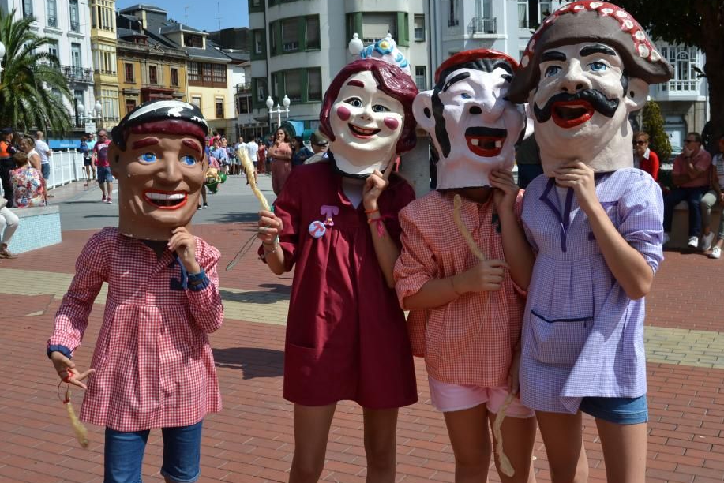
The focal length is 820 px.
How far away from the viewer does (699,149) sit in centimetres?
1162

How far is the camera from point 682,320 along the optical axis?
294 inches

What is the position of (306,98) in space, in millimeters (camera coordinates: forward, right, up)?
(42861, -2892, 7498)

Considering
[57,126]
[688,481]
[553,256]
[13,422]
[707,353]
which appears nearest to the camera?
[553,256]

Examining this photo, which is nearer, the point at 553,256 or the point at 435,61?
the point at 553,256

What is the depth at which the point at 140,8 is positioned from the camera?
74.9 meters

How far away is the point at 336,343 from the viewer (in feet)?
9.79

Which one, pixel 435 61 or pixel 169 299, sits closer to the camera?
pixel 169 299

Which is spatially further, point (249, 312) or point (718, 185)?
point (718, 185)

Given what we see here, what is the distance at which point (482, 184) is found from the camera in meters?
2.95

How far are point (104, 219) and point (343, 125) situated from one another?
14950 mm

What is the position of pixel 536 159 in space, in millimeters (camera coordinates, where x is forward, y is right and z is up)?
(6125, 1302, 610)

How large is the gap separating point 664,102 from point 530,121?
42.6m

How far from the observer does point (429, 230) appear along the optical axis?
2.93 meters

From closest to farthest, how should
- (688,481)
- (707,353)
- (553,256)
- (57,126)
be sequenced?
(553,256)
(688,481)
(707,353)
(57,126)

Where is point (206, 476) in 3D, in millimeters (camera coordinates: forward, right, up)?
(4182, -794, -1198)

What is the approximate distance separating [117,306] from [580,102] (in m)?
1.76

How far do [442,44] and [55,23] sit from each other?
28.8m

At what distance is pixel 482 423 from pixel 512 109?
113 cm

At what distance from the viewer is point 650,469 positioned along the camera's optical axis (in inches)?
163

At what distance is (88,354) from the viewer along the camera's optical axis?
6.58m

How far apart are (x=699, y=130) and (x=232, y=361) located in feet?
142

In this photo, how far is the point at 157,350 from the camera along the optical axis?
292 cm
